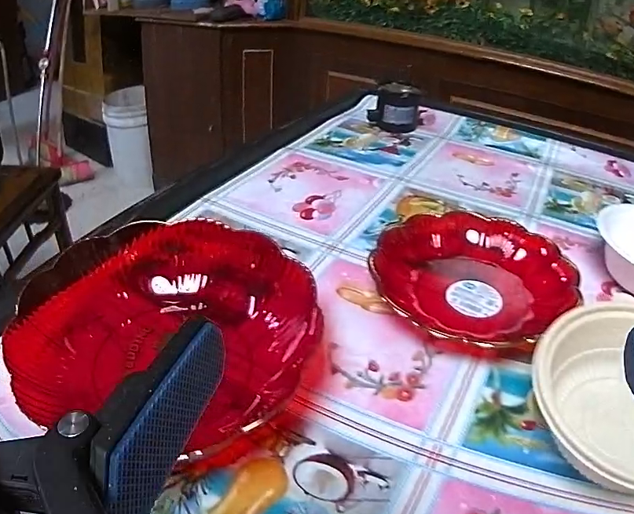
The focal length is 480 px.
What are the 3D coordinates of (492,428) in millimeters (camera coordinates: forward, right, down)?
(263, 99, 105)

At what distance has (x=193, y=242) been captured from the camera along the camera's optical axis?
35.3cm

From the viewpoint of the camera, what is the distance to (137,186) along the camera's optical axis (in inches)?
76.94

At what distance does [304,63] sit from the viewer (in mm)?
1471

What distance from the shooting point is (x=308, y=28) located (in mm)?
1381

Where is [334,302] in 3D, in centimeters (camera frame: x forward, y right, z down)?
(35.7, 1.2, 3.3)

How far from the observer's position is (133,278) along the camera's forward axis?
0.347 metres

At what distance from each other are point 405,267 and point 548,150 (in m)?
0.357

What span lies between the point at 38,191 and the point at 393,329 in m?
0.983

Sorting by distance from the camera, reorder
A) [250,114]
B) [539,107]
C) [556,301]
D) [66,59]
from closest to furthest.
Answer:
[556,301], [539,107], [250,114], [66,59]

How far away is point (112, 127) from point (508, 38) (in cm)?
154.9

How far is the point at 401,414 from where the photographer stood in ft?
0.905

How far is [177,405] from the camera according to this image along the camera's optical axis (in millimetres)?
94

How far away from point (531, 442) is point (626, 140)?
1169 millimetres

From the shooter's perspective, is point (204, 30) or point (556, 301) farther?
point (204, 30)

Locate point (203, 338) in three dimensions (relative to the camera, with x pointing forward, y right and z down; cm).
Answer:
(10.6, -2.6, 1.8)

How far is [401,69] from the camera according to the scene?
1.321 m

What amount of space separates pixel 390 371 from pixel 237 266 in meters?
0.128

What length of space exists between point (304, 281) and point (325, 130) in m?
0.367

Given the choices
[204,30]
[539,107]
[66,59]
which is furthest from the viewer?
[66,59]

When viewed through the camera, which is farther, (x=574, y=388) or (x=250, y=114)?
(x=250, y=114)

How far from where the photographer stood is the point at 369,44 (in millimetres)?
1328

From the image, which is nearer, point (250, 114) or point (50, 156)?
point (250, 114)
